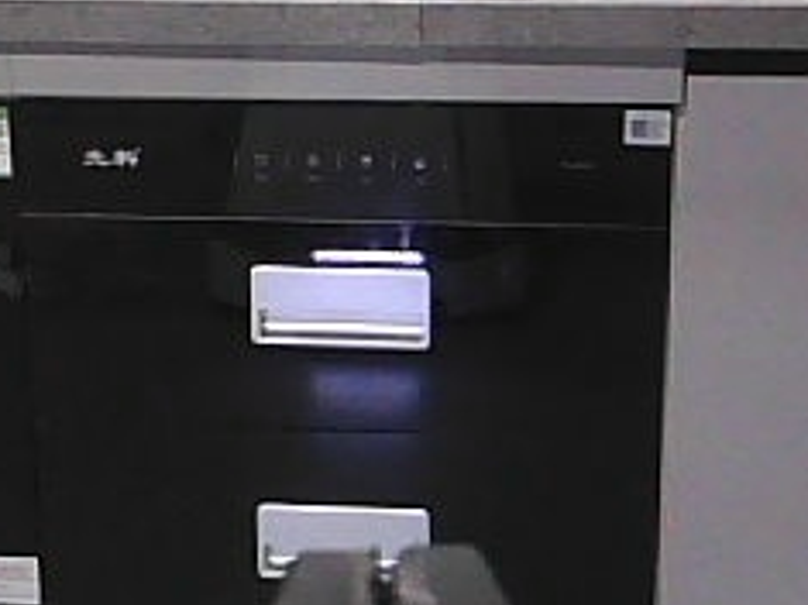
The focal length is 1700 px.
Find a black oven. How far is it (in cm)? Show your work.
Location: (335, 321)
Edge pixels: (35, 398), (657, 421)
Size in pixels = √((657 - 35)² + (421 - 398)²) = 622 px
Actual size ≈ 57.8 cm
Depth = focal length · actual size / size in pixels = 1700 · 57.8 / 622 = 158.0 cm
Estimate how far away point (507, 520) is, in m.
1.59
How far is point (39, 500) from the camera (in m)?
1.63
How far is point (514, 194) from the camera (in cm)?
150.2
